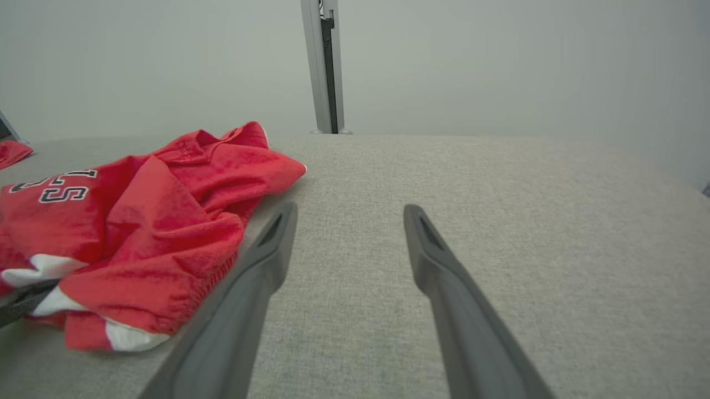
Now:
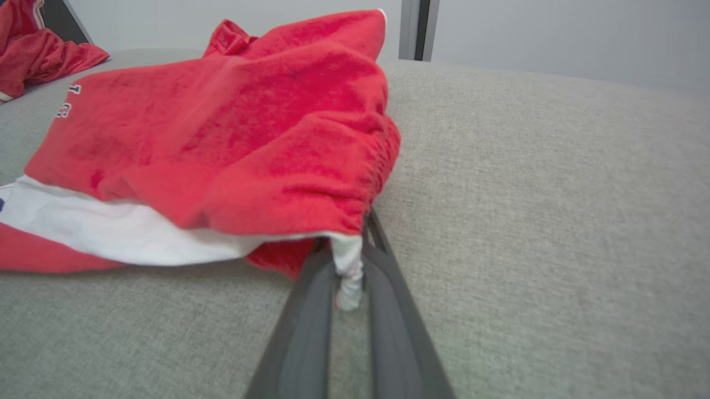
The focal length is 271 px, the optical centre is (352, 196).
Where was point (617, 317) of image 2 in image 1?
[422, 316]
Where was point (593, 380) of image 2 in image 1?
[399, 364]
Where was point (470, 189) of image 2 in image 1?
[333, 240]
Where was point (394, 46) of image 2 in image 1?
[312, 117]
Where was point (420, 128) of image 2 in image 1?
[305, 196]
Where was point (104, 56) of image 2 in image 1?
[27, 152]
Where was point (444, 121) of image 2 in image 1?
[324, 187]
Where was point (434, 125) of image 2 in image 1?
[315, 192]
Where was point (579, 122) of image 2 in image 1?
[424, 175]
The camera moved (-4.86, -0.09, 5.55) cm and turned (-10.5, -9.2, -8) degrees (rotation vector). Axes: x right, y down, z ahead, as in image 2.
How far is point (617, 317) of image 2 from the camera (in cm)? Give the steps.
Same point in image 1: (422, 316)
Lens distortion: too large to triangulate
Depth ≈ 10.2 cm
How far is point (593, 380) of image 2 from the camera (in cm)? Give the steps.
Same point in image 1: (399, 364)
Lens distortion: too large to triangulate
Depth ≈ 8.9 cm
